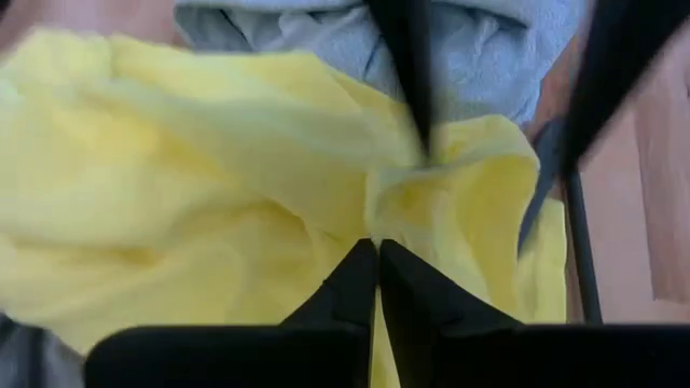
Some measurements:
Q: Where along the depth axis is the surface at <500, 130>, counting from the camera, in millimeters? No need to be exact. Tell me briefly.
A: About 152 mm from the camera.
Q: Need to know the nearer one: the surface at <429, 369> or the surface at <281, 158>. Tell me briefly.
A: The surface at <429, 369> is the nearer one.
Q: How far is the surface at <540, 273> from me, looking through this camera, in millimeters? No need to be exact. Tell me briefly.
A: It's roughly 210 mm from the lens.
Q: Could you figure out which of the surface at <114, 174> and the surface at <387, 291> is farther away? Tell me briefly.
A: The surface at <114, 174>, I'd say.
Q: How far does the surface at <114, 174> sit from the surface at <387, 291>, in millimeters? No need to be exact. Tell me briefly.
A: That's roughly 128 mm.
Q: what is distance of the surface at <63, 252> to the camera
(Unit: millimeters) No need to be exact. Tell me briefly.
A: 144 mm from the camera.
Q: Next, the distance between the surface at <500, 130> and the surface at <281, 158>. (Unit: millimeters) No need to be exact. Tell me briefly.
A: Roughly 95 mm.
